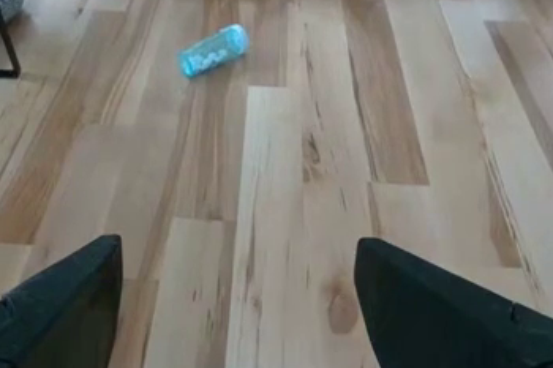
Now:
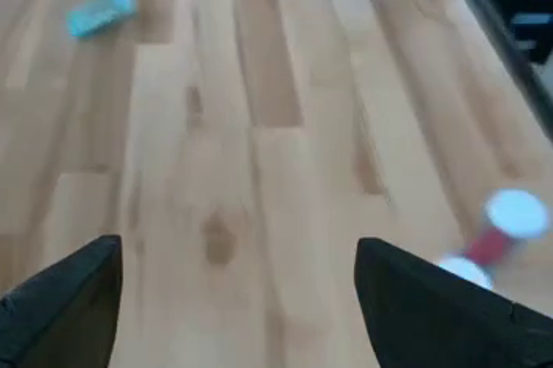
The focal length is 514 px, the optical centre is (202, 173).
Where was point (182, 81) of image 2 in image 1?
[297, 128]
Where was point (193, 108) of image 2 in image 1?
[309, 157]
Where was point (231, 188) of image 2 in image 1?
[352, 248]
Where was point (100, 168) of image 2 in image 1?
[213, 215]
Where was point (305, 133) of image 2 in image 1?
[431, 192]
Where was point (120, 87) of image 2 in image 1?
[232, 130]
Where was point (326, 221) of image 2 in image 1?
hidden
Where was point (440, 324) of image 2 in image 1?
on the gripper
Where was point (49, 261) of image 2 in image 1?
[162, 312]
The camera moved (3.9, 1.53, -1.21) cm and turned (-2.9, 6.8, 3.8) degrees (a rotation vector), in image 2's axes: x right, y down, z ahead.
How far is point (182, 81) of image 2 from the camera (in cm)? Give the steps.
Match in image 1: (297, 128)
Lens distortion: small
Without the rotation = (297, 128) rotated by (2.9, -6.8, -3.8) degrees = (231, 98)
Disparity in x = 231 - 182 = 49 px
Pixels from centre = 231 - 202 = 29 px
Depth = (focal length * move right - pixels from centre * move ahead) / disparity = (514 * 3.9 - 29 * (-1.21)) / 49 = (2004.6 - (-35.09)) / 49 = 2039.69 / 49 = 41.6 cm
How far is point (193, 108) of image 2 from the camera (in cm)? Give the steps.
Match in image 1: (309, 157)
Lens distortion: small
Without the rotation = (309, 157) rotated by (2.9, -6.8, -3.8) degrees = (245, 126)
Disparity in x = 245 - 193 = 52 px
Pixels from centre = 245 - 202 = 43 px
Depth = (focal length * move right - pixels from centre * move ahead) / disparity = (514 * 3.9 - 43 * (-1.21)) / 52 = (2004.6 - (-52.03)) / 52 = 2056.63 / 52 = 39.6 cm
